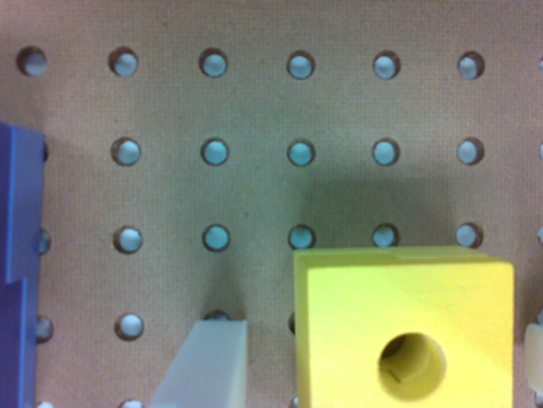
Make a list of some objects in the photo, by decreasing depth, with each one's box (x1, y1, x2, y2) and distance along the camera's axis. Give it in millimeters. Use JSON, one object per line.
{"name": "blue plastic block", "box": [0, 122, 44, 408], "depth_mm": 133}
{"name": "yellow block", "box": [295, 246, 514, 408], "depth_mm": 127}

